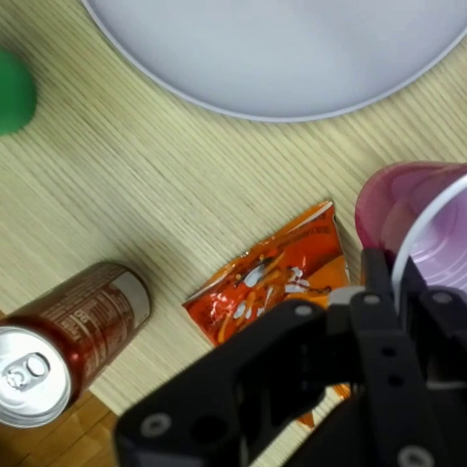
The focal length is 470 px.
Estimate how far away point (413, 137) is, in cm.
29.0
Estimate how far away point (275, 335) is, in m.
0.110
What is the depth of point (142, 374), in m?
0.345
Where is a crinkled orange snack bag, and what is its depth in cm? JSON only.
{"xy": [291, 268], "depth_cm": 27.5}
